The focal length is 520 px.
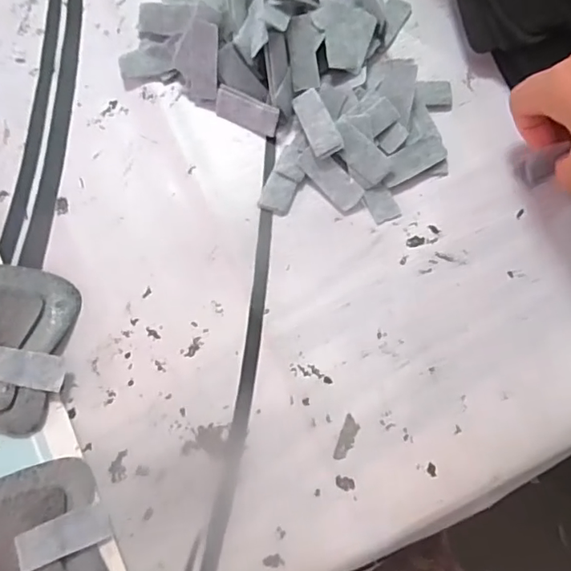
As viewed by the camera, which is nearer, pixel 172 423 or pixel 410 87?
pixel 172 423

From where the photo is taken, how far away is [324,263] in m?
0.324

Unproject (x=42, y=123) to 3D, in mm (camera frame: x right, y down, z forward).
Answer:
(-168, -112, 361)

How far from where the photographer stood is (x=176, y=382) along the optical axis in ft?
0.998

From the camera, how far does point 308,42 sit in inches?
13.69

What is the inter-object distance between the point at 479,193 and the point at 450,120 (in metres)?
0.059

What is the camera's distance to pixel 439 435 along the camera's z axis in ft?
0.949

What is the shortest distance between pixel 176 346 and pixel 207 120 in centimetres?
15.7

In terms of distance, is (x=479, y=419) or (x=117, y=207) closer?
(x=479, y=419)

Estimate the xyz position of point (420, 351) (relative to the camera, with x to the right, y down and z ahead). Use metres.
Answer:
(0.078, 0.038, 0.304)

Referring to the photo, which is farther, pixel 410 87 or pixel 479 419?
pixel 410 87

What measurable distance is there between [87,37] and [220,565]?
36.4 cm

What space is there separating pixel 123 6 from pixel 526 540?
1.033 m

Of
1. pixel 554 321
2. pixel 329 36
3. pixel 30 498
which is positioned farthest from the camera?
pixel 329 36

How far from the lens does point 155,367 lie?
0.306 metres

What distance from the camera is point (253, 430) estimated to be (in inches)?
11.58

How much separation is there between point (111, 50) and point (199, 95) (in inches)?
3.11

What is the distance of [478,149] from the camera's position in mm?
351

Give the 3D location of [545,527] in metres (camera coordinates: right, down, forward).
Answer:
(0.465, 0.432, 0.937)

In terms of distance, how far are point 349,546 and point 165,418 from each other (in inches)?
4.74

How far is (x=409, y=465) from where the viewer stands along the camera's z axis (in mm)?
285

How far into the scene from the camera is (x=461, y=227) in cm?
33.2

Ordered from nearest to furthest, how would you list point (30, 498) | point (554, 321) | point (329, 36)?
point (30, 498)
point (554, 321)
point (329, 36)
